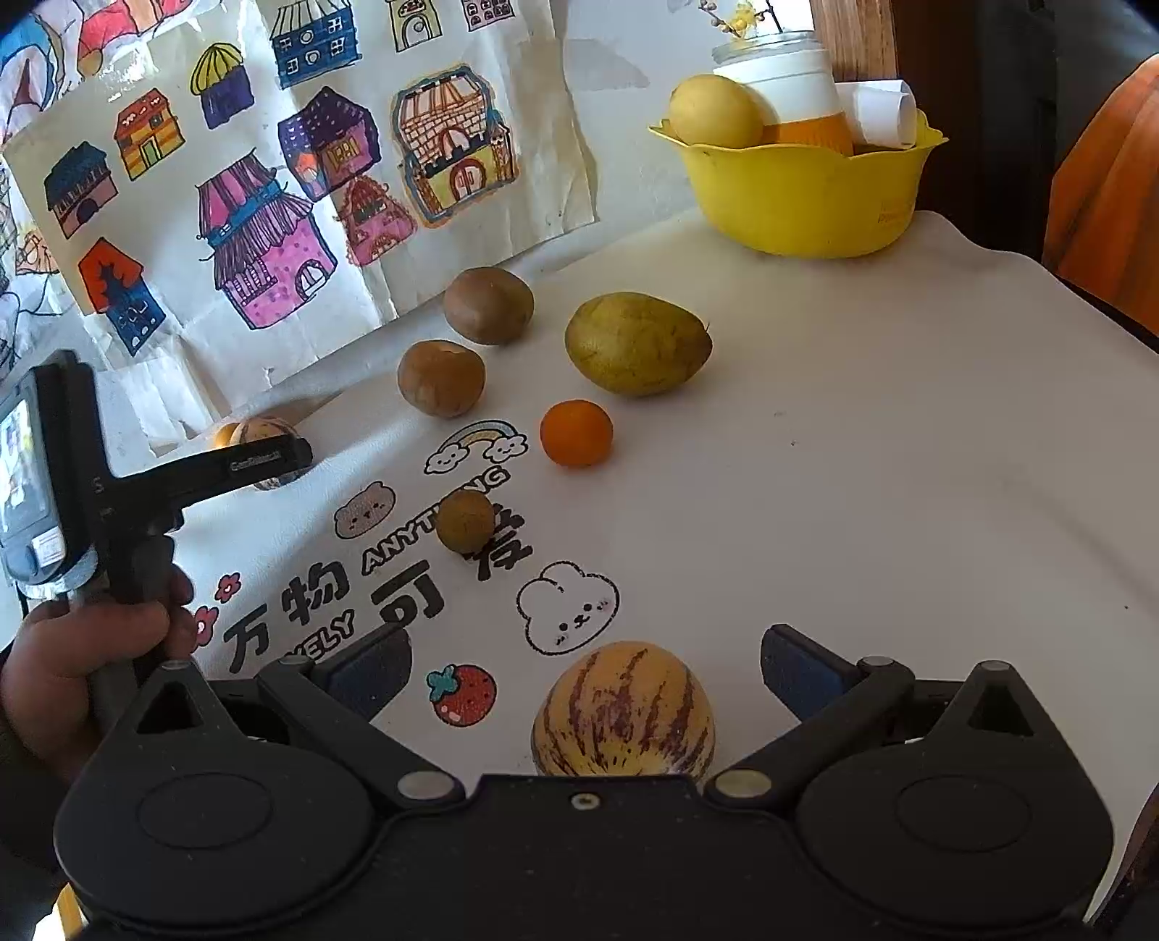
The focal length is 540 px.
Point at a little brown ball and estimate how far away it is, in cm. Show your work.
Position in the image: (464, 520)
Edge pixels: (464, 490), (464, 554)
Apparent size = 554 - 490 = 64 px
Physical size: about 2.8 cm
Depth = focal length * physical size / apparent size = 540 * 2.8 / 64 = 23.6 cm
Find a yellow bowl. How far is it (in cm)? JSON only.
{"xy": [798, 200], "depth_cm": 28.1}
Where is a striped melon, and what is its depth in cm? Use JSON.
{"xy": [625, 710], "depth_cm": 13.3}
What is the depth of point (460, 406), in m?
0.29
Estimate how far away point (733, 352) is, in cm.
28.9
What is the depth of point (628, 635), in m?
0.20
